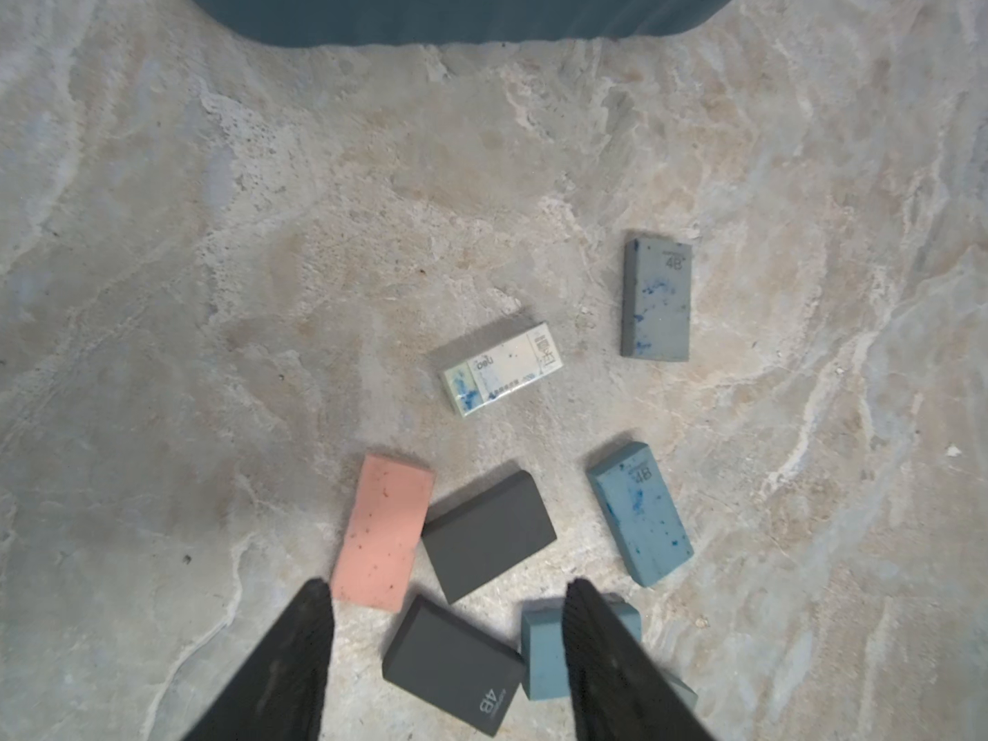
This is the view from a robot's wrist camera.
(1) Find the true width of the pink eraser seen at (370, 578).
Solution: 0.9 in
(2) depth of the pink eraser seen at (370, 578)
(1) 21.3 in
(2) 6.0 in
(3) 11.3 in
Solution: 2
